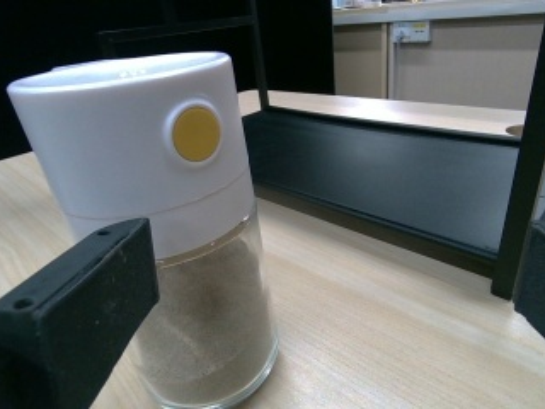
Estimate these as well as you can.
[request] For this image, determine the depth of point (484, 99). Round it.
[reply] about 140 cm
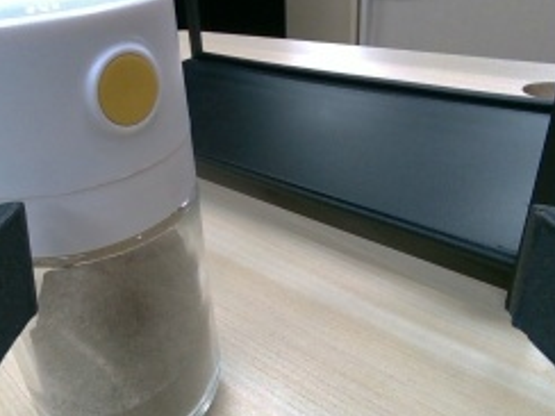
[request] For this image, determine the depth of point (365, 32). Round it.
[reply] about 165 cm
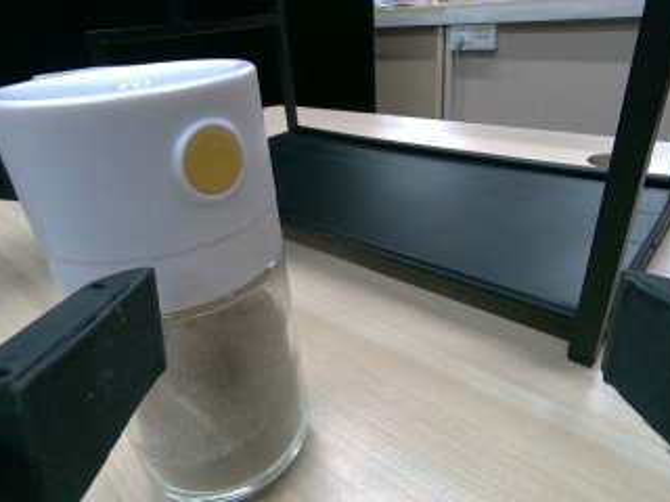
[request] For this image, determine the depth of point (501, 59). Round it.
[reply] about 147 cm
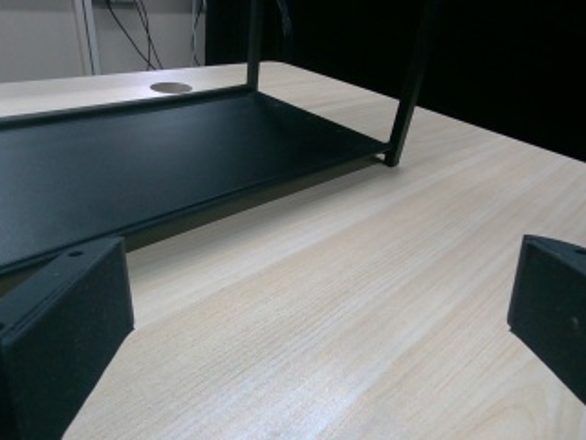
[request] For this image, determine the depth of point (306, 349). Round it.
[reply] about 17 cm
